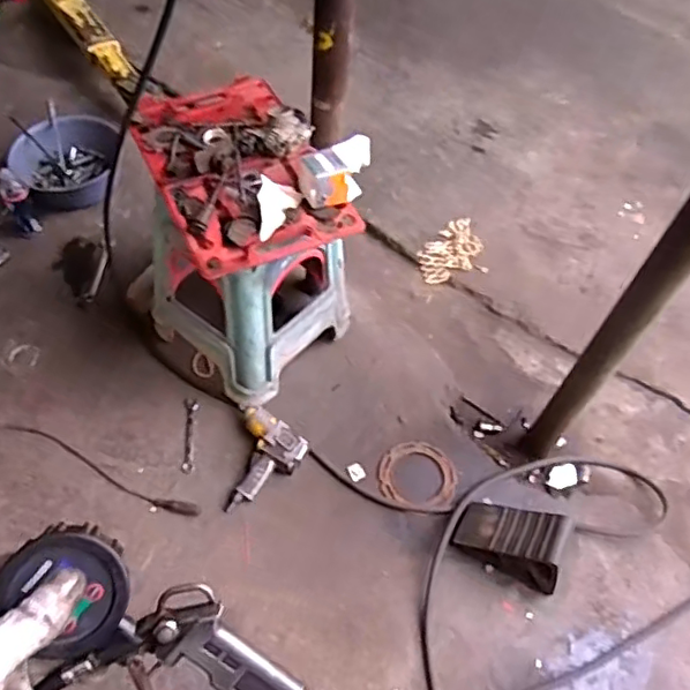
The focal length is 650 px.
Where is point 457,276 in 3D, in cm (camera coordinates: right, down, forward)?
(36.3, -22.2, 210.4)

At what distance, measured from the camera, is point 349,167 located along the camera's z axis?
129.6cm

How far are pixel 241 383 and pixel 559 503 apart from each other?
2.800 feet

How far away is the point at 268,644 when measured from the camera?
1392mm

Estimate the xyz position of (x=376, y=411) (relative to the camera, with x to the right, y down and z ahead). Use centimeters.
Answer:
(8.4, 17.6, 172.8)

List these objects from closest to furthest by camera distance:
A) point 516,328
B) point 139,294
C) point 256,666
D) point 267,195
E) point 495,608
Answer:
point 256,666 < point 267,195 < point 495,608 < point 139,294 < point 516,328

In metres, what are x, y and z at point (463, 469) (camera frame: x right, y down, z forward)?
(0.296, 0.311, 1.634)

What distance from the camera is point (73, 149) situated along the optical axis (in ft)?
7.26

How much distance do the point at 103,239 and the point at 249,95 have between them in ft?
2.59

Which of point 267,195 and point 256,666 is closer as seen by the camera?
point 256,666

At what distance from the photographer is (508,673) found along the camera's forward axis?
139.0 cm

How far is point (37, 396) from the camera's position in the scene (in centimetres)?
175.0

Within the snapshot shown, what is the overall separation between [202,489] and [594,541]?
961 millimetres

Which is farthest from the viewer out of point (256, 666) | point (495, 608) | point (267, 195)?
point (495, 608)

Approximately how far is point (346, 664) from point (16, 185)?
1.61 metres

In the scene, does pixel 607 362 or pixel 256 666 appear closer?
pixel 256 666

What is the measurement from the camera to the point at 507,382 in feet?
6.12

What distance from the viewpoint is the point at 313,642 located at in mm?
1413

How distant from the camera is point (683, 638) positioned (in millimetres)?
1463

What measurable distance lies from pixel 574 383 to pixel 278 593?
807 millimetres

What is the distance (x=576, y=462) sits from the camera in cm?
173.0

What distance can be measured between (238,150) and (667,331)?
139.2 centimetres

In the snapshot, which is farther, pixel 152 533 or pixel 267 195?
pixel 152 533
